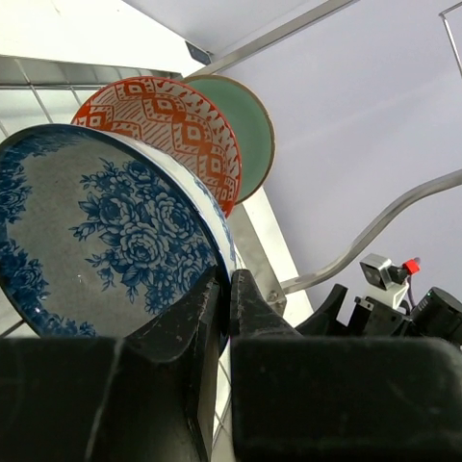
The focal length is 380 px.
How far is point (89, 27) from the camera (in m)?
0.41
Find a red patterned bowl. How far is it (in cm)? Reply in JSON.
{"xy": [158, 111], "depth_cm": 27.4}
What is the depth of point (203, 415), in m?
0.09
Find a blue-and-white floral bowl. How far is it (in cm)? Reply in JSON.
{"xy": [100, 230], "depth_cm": 17.3}
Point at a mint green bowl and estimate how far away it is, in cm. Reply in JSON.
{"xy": [242, 108], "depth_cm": 34.0}
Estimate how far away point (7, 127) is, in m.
0.27
